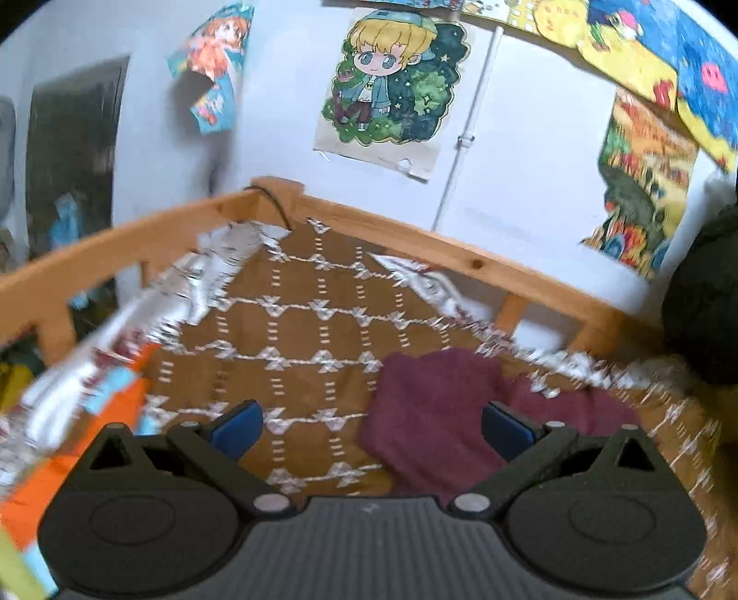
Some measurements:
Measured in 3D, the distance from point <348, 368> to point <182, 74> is 86.5 cm.
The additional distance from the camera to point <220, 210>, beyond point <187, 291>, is 13.2 cm.
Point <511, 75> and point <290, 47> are 47.4 cm apart.
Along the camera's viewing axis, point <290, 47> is 56.1 cm out.
